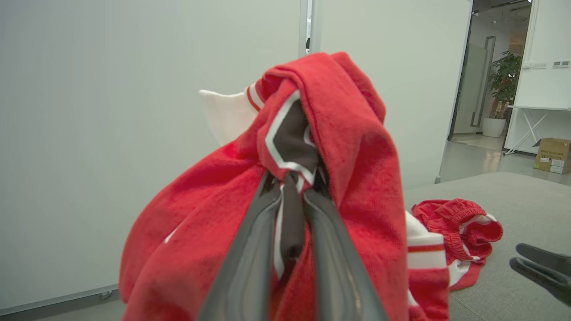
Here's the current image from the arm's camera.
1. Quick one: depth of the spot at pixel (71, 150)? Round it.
It's 0.58 m away.
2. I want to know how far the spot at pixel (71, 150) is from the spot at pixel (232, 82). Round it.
Estimated: 0.51 m.
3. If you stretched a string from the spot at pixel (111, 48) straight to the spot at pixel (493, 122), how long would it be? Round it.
They're about 5.35 m apart.
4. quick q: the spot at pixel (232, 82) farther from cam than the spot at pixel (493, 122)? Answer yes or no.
no
